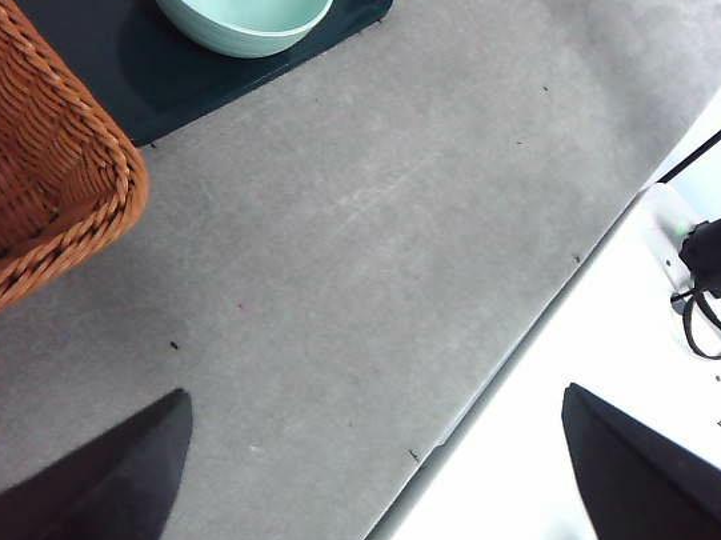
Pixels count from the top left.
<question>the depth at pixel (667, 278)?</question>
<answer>That's 52.3 centimetres.</answer>
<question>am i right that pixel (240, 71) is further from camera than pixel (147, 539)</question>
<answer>yes</answer>
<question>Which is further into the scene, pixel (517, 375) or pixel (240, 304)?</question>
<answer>Pixel (517, 375), by depth.</answer>
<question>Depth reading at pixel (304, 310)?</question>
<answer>Roughly 37.8 centimetres.</answer>
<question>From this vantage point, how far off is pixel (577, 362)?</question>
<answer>45.4 centimetres.</answer>
